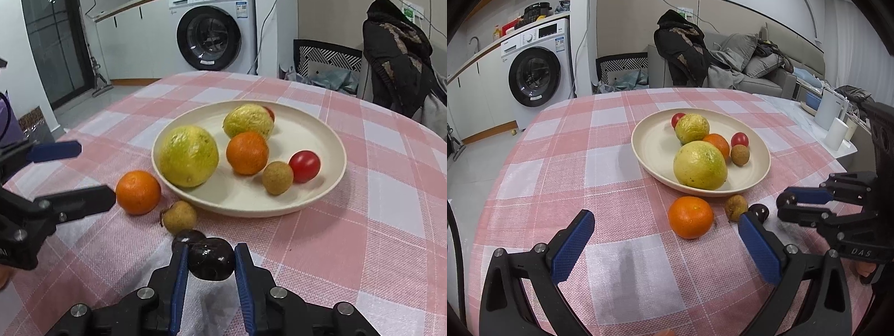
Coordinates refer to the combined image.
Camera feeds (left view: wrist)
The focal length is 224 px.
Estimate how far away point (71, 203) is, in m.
0.112
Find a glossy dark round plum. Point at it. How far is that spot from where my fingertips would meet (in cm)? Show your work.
Where the fingertips would meet: at (211, 258), depth ≈ 12.9 cm
Glossy dark round plum: at (211, 263), depth ≈ 11.2 cm
Forward = object depth − fingertip depth = 11.2 − 12.9 = -1.7 cm
Right of the fingertips ≈ 0.0 cm
Down from the fingertips ≈ -0.2 cm
Distance = √(forward² + right² + down²) = √((-1.7)² + 0.0² + (-0.2)²) = 1.7 cm
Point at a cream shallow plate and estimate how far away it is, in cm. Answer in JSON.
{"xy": [308, 190], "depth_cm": 18.7}
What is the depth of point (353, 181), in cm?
19.5
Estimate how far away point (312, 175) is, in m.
0.184
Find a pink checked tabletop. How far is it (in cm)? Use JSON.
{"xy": [363, 254], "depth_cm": 14.0}
